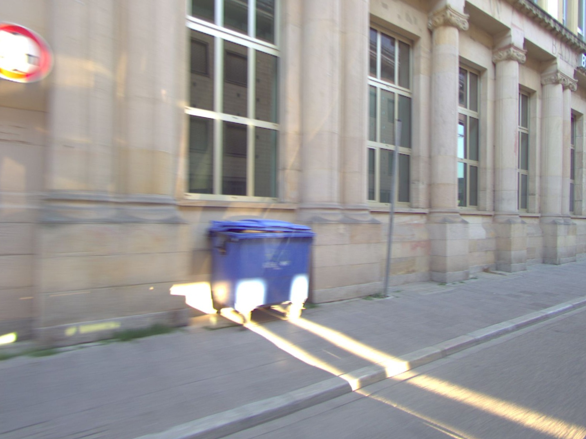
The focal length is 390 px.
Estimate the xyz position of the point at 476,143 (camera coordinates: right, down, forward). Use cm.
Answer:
(517, -206, 1083)

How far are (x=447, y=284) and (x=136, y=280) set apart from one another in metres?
6.18

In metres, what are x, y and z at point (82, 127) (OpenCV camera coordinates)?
(-2.37, -1.00, 4.46)

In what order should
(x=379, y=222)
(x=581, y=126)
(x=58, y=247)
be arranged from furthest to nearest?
(x=581, y=126), (x=379, y=222), (x=58, y=247)

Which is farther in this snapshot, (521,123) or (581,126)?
(581,126)

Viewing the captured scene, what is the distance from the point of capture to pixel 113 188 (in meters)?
4.75

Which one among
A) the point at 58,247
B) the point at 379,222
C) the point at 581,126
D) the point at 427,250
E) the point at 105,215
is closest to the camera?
the point at 58,247

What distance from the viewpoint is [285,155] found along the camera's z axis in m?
6.74

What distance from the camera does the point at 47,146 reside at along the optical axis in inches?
183

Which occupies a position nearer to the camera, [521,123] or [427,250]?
[427,250]

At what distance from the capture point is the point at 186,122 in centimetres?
564

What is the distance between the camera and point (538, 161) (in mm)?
12222

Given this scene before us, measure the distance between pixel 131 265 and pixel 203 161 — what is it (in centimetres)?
1472

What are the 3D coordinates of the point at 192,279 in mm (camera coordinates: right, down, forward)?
(-1405, 805, 5501)

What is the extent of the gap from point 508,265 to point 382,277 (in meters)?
4.70

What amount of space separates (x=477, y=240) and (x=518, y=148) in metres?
2.82

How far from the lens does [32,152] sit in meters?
4.59

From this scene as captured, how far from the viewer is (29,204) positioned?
178 inches

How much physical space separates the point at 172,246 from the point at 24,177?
5.88 ft

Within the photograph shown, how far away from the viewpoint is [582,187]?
1473cm

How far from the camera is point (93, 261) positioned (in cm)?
442

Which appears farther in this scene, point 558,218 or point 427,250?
point 558,218

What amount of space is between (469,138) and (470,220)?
2696 millimetres
